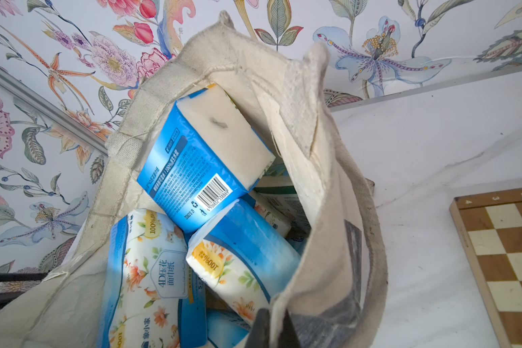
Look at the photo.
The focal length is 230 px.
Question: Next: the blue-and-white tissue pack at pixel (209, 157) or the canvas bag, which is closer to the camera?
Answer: I'd say the canvas bag.

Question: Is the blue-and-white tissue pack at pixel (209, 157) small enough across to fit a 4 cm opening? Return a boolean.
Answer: false

